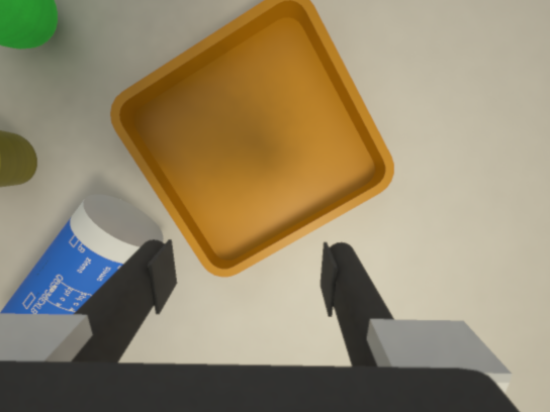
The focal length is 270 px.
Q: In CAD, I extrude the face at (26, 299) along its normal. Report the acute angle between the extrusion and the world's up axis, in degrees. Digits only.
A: 24
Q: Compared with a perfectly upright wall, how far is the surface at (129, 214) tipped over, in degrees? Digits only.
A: 0
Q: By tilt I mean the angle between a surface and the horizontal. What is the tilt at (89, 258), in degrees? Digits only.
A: 9
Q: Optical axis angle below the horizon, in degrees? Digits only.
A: 82
